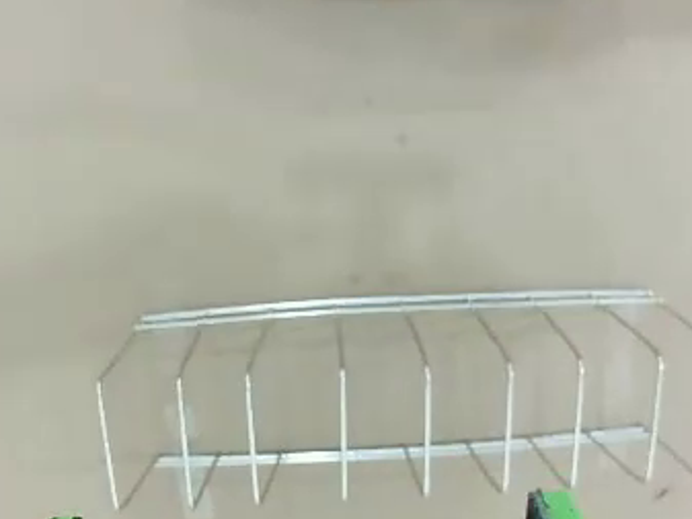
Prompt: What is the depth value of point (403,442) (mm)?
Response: about 437 millimeters

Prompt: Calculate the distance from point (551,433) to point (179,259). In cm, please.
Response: about 24.6 centimeters

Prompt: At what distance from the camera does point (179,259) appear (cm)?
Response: about 42.3 centimeters

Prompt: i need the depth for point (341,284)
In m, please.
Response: about 0.425 meters

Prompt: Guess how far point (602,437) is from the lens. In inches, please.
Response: about 17.1 inches

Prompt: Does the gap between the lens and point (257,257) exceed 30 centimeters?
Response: yes

